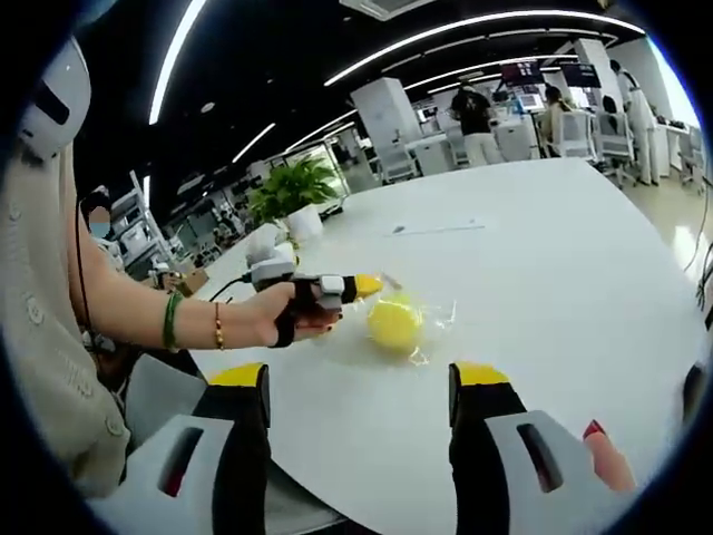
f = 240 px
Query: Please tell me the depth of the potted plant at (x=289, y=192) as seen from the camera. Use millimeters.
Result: 826
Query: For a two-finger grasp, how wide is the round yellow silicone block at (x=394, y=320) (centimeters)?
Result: 6.7
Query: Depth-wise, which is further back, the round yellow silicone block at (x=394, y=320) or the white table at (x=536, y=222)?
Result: white table
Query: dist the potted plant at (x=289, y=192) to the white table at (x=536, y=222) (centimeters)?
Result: 79.4
